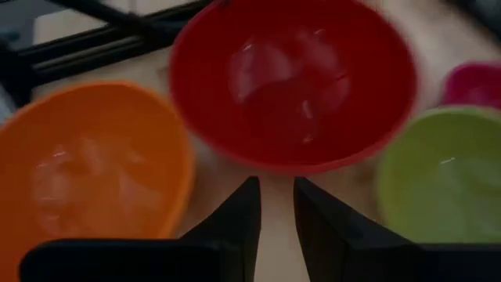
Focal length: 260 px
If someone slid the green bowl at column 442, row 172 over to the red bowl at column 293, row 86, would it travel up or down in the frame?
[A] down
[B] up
[B] up
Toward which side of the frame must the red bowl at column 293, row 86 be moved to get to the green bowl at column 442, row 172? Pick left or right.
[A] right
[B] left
[A] right
